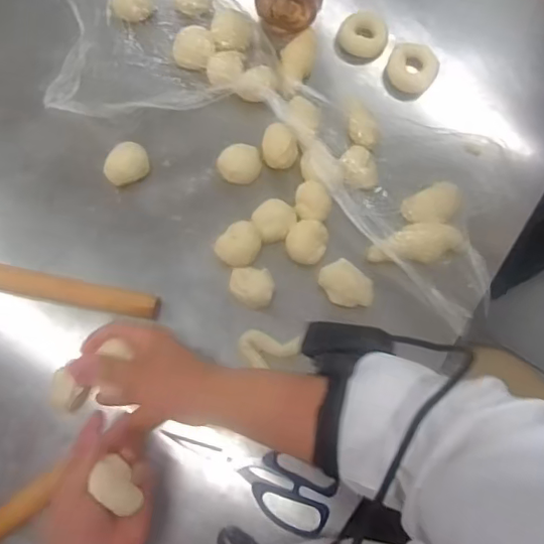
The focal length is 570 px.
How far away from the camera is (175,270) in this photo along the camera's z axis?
65.7 centimetres

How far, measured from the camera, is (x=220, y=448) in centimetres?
58.3

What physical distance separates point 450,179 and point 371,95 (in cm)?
14.3

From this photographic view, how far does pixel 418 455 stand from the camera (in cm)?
36.3

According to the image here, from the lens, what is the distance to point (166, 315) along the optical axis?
63.9 centimetres

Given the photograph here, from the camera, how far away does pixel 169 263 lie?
25.95 inches

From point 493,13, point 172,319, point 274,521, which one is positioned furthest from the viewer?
point 493,13

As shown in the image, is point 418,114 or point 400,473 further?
point 418,114

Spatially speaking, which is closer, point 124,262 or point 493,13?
point 124,262

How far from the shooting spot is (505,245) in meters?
0.64

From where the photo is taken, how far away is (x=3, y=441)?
58.0cm

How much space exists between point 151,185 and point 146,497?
356mm

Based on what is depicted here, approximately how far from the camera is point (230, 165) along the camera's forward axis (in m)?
0.66

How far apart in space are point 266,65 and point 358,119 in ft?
0.41

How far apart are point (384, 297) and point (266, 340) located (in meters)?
0.14

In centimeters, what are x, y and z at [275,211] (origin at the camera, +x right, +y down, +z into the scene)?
(0.4, -6.7, 63.1)

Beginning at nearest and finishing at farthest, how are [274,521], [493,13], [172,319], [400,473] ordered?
[400,473], [274,521], [172,319], [493,13]

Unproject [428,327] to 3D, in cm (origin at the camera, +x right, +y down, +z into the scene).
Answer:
(17.1, 6.1, 62.5)

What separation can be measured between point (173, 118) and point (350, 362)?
0.40 m

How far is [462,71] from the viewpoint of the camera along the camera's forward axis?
72.8 cm

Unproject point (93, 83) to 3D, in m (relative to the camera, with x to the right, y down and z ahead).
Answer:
(-0.219, -0.231, 0.695)

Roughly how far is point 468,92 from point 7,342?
62.0cm

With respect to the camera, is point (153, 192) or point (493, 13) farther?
point (493, 13)
